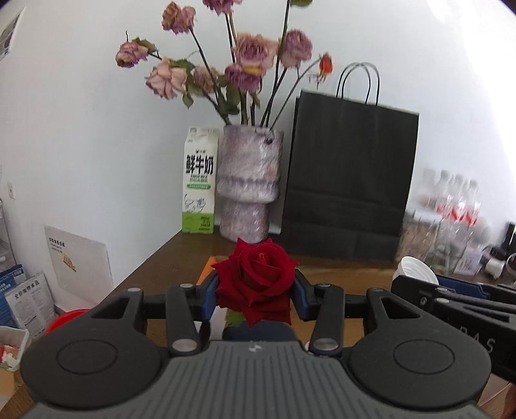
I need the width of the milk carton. approximately 70 millimeters
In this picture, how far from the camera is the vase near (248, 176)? approximately 456 millimeters
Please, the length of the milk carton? approximately 234 millimeters
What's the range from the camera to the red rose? approximately 126 millimeters
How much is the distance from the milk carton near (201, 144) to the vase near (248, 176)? approximately 127 millimeters
